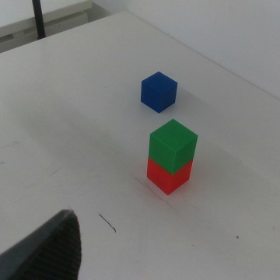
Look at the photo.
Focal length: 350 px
What forward advance puts the fingertips level with the red cube at (169,176)?
Answer: around 15.0 in
Along the direction of approach, how far does the green cube at (173,145) lie ahead of the tips?
Answer: around 14.3 in
How far is the red cube at (169,176) laterally from where the fingertips are?
Answer: 0.4 in left
